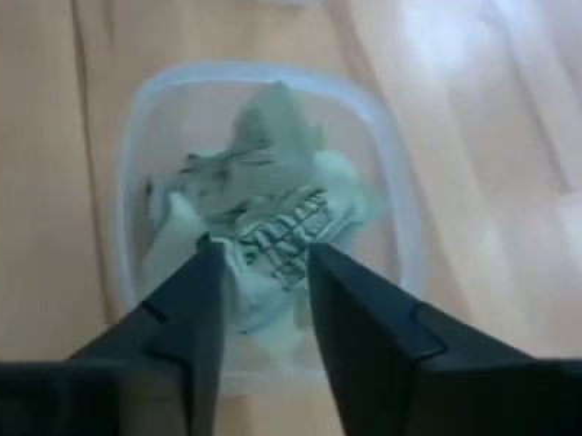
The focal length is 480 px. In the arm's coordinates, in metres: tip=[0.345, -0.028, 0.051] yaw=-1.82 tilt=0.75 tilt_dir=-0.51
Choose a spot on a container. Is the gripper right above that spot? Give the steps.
Container: pixel (192, 98)
Where the gripper would land: (256, 279)
Offset right in the image ≈ -0.013 m
Offset up in the image ≈ 0.079 m
Image right, in the arm's axes = (cos(yaw), sin(yaw)) = (cos(-1.82), sin(-1.82)) = (-0.247, -0.969)
Image up, in the arm's axes = (-sin(yaw), cos(yaw)) = (0.969, -0.247)
Move = offset right × image right + offset up × image up = -0.013 × (-0.247, -0.969) + 0.079 × (0.969, -0.247) = (0.080, -0.007) m
Goal = tip + move = (0.345, -0.028) + (0.080, -0.007) = (0.425, -0.035) m
Length of the move = √(0.080² + (-0.007)²) = 0.080 m
Lined up (within 0.02 m)? 0.080 ≥ 0.02, so no
